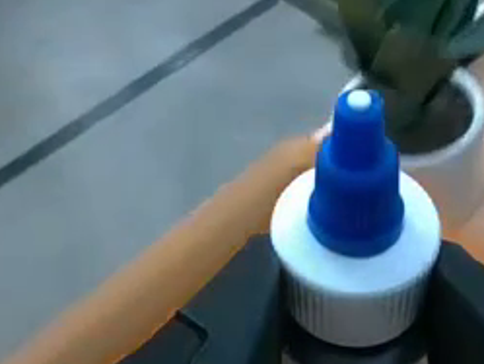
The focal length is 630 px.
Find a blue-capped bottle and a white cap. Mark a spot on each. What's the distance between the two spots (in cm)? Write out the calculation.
Blue-capped bottle: pixel (356, 220), depth ≈ 9.0 cm
White cap: pixel (352, 294), depth ≈ 9.1 cm
Offset in the image plane ≈ 1.1 cm
Depth offset = 9.1 - 9.0 = 0.1 cm
Straight-line distance = √(offset in the image plane² + depth offset²) = √(1.1² + 0.1²) = 1.1 cm
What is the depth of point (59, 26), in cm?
213.5
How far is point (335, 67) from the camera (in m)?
1.779
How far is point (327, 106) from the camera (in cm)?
167.6
